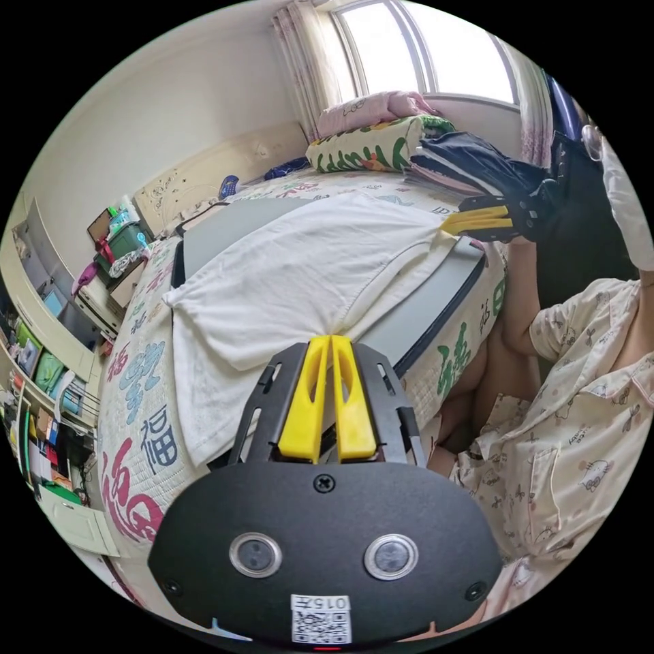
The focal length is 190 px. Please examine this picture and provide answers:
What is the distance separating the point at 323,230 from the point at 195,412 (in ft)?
1.151

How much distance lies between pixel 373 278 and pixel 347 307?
5.9cm

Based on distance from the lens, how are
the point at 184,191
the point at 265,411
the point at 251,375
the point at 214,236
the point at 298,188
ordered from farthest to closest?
the point at 184,191, the point at 298,188, the point at 214,236, the point at 251,375, the point at 265,411

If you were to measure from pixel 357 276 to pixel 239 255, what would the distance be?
0.271 meters

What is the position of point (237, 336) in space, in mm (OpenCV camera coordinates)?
(-122, 4, 233)

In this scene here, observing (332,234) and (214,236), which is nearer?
(332,234)

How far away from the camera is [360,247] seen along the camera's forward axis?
281 mm

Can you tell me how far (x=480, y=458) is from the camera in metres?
0.286

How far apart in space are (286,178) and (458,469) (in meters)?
2.096

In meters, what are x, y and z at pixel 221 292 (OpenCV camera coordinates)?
(-0.195, -0.073, 0.305)

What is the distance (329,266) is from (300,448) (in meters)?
0.245

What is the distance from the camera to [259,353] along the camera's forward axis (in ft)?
0.688

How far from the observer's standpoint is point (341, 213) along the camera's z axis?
367 mm

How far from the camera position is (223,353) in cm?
22.1

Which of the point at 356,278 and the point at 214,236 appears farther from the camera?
the point at 214,236

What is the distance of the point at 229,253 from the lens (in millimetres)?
382

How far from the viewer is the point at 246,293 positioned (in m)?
0.275

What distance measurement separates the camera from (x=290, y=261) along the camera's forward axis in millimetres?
286

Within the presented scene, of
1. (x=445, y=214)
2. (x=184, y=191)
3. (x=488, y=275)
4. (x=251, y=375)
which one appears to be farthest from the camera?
(x=184, y=191)

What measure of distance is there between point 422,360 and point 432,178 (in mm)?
732

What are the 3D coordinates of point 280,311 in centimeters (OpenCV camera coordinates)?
(-6.4, -2.7, 23.7)

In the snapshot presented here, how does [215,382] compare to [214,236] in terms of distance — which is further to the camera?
[214,236]

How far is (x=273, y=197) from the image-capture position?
2.706 feet
